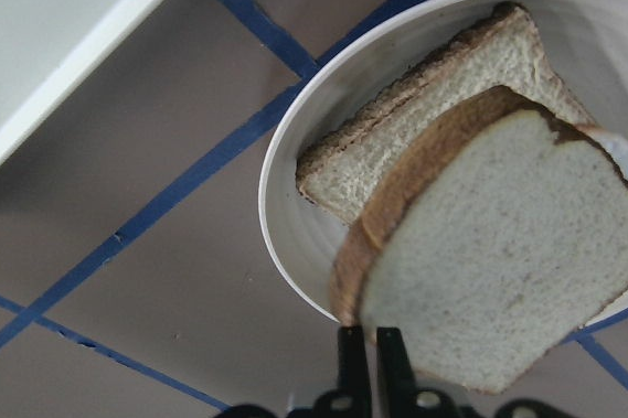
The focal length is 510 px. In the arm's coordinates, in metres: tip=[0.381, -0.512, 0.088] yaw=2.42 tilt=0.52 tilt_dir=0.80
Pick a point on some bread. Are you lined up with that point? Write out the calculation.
Bread: pixel (504, 228)
Where the gripper would land: (363, 208)
Offset right in the image ≈ 0.044 m
Offset up in the image ≈ 0.027 m (measured parallel to the ground, though from here the point appears below the landing spot)
Image right, in the arm's axes = (cos(yaw), sin(yaw)) = (cos(2.42), sin(2.42)) = (-0.751, 0.661)
Image up, in the arm's axes = (-sin(yaw), cos(yaw)) = (-0.661, -0.751)
Move = offset right * image right + offset up * image up = 0.044 * (-0.751, 0.661) + 0.027 * (-0.661, -0.751) = (-0.051, 0.009) m
New position = tip + move = (0.381, -0.512) + (-0.051, 0.009) = (0.330, -0.503) m
Distance to move = sqrt((-0.051)^2 + 0.009^2) = 0.052 m
Lined up (within 0.02 m)? 0.052 >= 0.02, so no
